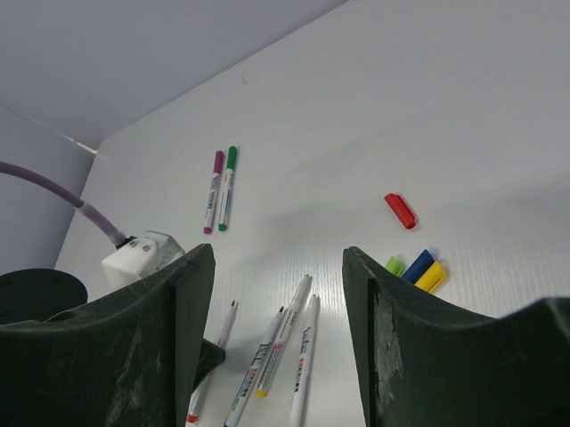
(1) Which direction, right or left, would a camera pan that heads away from the red cap at (394, 200)?
A: right B: left
Solution: B: left
(2) Adding atmospheric haze in post, where far objects fade toward gray, which of the magenta cap at (218, 164) or the red cap at (394, 200) would keep more of its original color?
A: the red cap B: the magenta cap
Solution: A: the red cap
(3) Which way, left or right, should the red cap at (394, 200) be pushed, as seen from the camera, to bring it to the middle of the picture?
A: right B: left
Solution: B: left
(4) Looking through the wrist camera, on which side of the gripper would you not find the magenta cap at (218, 164): right or left?
A: left B: right
Solution: B: right
(5) Would the camera flash's light be weaker by the time it reached the red cap at (394, 200) than at the magenta cap at (218, 164)?
A: no B: yes
Solution: A: no
